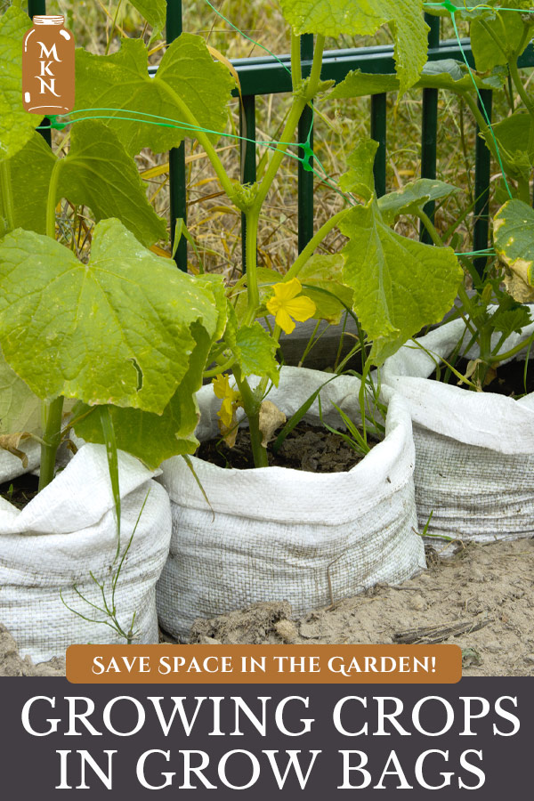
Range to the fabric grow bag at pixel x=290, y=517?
about 6.7 feet

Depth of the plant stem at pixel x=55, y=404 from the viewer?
about 6.5 feet

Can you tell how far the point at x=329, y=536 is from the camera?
about 6.8 feet

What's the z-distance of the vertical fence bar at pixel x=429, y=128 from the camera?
about 8.8 feet

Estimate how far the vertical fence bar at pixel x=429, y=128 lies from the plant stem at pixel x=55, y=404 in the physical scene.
about 3.5 feet

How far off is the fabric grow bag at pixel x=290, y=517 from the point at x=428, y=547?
about 1.2 feet

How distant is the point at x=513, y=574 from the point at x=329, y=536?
about 1.1 feet

